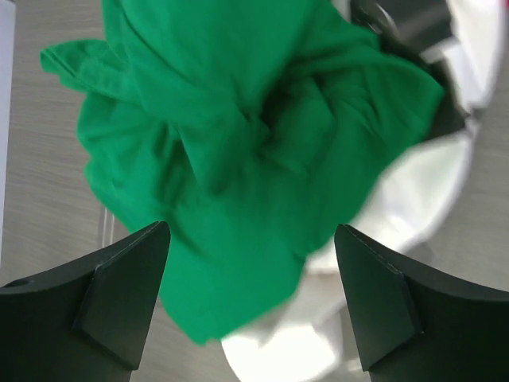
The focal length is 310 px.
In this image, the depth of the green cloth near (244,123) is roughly 15.2 centimeters.
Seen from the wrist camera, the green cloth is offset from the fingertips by 0.3 centimeters left.
